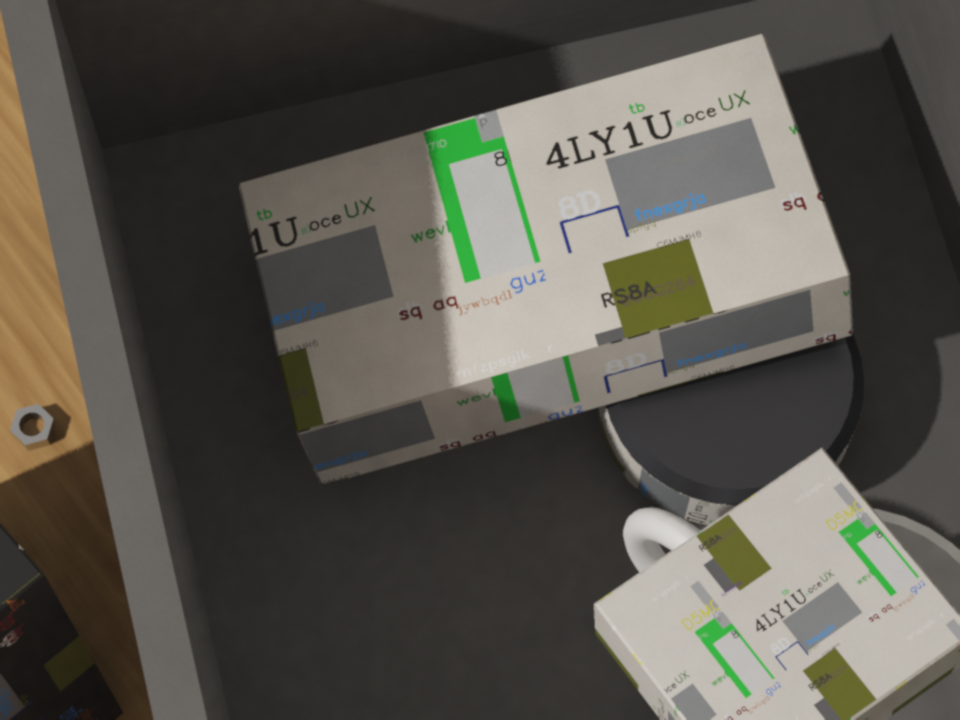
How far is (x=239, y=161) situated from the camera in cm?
94.9

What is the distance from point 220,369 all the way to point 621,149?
0.516 feet

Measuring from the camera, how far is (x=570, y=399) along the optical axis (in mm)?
871

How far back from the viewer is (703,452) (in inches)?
34.58

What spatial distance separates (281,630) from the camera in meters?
0.895

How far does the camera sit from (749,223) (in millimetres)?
857

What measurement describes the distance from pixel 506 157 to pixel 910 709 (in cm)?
22.0

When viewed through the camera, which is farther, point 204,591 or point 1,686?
point 204,591

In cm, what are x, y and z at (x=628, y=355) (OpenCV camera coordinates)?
(4.6, -0.1, 85.5)

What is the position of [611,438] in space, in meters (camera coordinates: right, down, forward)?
(0.043, 0.026, 0.897)

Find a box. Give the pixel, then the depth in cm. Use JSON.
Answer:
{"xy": [545, 260], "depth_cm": 86.2}

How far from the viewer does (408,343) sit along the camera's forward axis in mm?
855

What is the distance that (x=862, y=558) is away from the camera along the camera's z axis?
77.0 centimetres

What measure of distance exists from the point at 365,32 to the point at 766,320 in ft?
0.561

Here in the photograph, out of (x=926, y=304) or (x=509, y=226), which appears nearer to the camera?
(x=509, y=226)

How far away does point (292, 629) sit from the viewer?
2.935 ft

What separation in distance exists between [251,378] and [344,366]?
0.076 m

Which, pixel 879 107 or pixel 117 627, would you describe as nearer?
pixel 117 627
